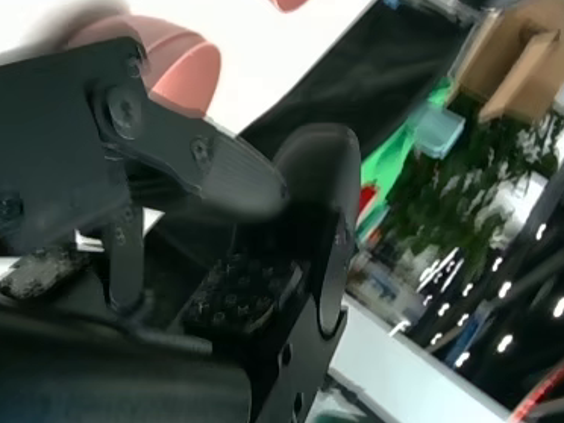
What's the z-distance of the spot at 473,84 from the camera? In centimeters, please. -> around 199.3 centimeters
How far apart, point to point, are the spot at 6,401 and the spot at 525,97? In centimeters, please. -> around 219.4 centimeters
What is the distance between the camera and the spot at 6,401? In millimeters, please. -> around 59 millimeters
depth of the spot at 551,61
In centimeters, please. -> around 190.9 centimeters
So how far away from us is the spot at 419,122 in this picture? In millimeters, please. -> around 1076 millimeters
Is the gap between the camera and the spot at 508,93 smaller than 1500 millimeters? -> no
